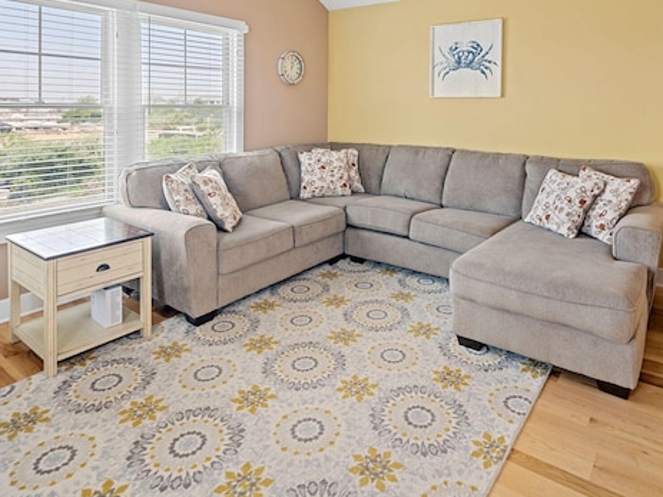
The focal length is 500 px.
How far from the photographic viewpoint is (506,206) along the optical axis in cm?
383

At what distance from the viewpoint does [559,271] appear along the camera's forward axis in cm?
242

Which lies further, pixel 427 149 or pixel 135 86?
pixel 427 149

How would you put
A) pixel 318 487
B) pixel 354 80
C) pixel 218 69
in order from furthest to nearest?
pixel 354 80 > pixel 218 69 > pixel 318 487

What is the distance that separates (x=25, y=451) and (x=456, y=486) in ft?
5.42

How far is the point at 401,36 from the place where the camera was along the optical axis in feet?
15.2

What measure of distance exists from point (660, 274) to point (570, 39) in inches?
74.5

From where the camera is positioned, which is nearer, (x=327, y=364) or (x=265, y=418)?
(x=265, y=418)

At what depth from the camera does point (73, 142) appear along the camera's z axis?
336cm

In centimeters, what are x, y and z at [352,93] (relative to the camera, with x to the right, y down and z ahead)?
(23, -162, 513)

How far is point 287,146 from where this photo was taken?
15.2 feet

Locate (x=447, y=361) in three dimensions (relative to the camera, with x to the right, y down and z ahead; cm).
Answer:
(62, 60, 265)

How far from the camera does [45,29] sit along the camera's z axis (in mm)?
3088

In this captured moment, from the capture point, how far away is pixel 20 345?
2.90 m

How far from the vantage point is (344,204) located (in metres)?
4.19

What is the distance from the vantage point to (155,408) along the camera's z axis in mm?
2288

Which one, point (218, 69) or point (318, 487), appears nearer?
point (318, 487)

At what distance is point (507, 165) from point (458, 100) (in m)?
0.87

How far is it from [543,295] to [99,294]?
7.86 feet

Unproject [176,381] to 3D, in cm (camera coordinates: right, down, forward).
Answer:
(-75, 65, 251)

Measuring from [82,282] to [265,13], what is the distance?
3.04 m

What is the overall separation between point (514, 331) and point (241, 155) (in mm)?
2634

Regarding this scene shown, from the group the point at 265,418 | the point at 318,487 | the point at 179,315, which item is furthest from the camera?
the point at 179,315
